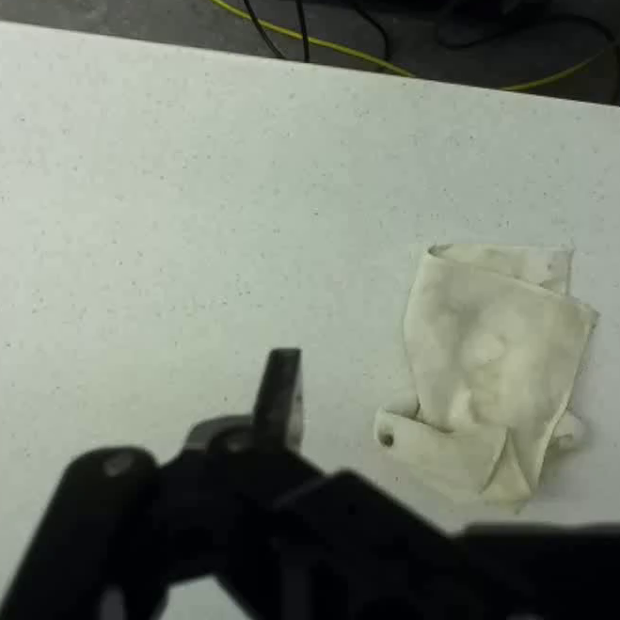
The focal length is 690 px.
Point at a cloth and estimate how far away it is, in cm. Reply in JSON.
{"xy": [496, 325], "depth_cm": 55.9}
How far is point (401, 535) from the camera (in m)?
0.086
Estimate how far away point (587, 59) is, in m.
1.339
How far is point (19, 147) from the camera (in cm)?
54.2
